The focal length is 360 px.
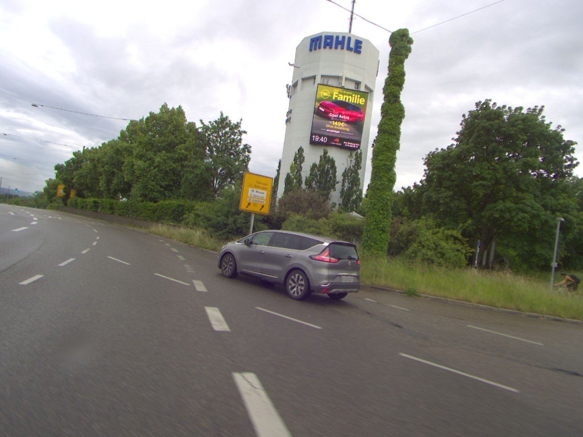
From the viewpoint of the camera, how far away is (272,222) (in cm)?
2832

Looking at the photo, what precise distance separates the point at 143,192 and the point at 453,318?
33059 mm

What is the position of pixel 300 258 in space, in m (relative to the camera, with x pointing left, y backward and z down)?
(-0.22, -8.99, 0.95)

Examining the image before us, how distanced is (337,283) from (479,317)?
5353mm

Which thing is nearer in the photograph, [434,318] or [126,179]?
[434,318]

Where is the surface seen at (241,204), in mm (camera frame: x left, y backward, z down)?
(2664, -19193, -735)

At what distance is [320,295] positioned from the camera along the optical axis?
27.9 ft

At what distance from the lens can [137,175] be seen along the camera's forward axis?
35995mm

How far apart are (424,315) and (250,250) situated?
5034 mm

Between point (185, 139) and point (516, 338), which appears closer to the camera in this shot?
point (516, 338)

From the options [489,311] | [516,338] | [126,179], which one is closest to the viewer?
[516,338]

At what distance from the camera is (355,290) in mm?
8665

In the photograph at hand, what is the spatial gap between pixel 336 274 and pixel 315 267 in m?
0.55

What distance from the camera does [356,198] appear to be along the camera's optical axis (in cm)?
5456

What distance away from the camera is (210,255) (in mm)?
17383

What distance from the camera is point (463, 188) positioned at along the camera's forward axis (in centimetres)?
3101

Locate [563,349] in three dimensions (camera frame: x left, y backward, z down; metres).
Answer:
(-5.99, -7.91, 2.78)

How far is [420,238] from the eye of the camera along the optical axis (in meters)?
18.0

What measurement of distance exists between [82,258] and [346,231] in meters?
14.1

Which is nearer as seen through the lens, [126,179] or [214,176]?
[214,176]

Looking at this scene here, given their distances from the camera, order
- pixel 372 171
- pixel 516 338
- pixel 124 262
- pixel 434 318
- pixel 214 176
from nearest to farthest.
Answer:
pixel 516 338 → pixel 434 318 → pixel 124 262 → pixel 372 171 → pixel 214 176

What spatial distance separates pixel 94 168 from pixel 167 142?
64.5ft

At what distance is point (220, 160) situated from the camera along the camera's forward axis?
32.4 metres
